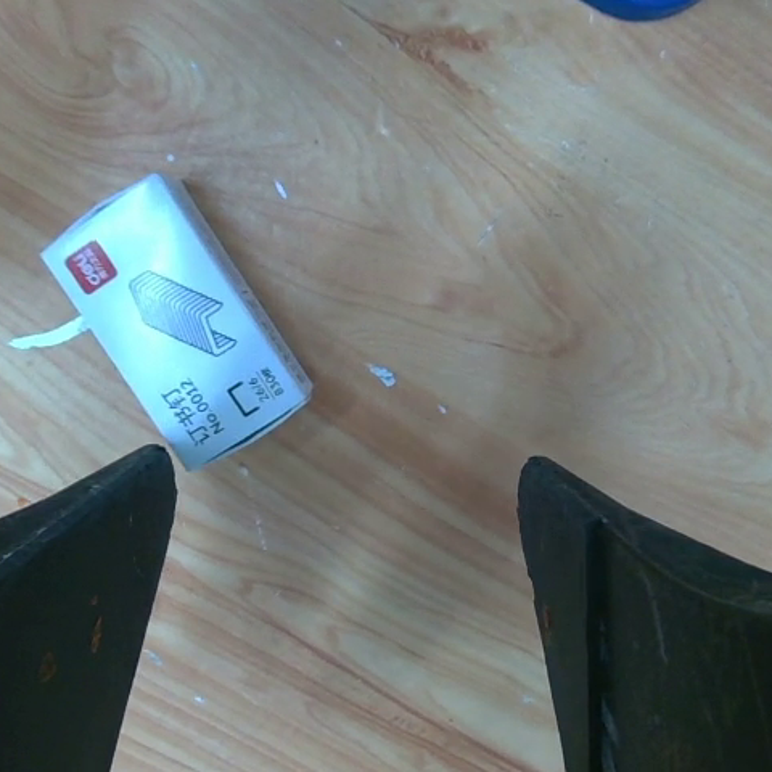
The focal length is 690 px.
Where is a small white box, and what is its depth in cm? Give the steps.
Location: (139, 264)
Edge pixels: (100, 204), (257, 439)
Apparent size = sqrt((257 - 100)**2 + (439 - 204)**2) = 283 px
Physical size ~ 5.6 cm
Depth = focal length * physical size / apparent size = 690 * 5.6 / 283 = 13.7 cm
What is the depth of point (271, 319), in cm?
15.5
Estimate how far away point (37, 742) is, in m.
0.090
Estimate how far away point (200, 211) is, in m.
0.151
